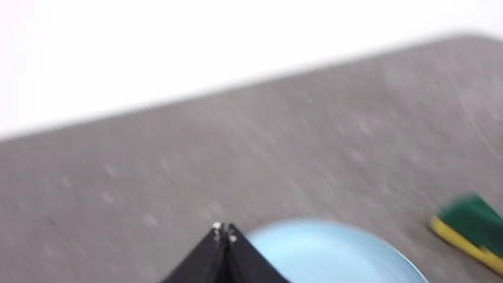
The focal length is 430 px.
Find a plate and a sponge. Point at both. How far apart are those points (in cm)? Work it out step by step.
Plate: at (341, 279), depth ≈ 44.1 cm
Sponge: at (481, 234), depth ≈ 45.7 cm
Offset in the image plane ≈ 15.7 cm
Depth offset = 45.7 - 44.1 = 1.6 cm
Total distance = √(offset in the image plane² + depth offset²) = √(15.7² + 1.6²) = 15.8 cm
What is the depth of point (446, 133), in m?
0.69
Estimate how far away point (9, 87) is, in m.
0.72
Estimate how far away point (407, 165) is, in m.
0.62
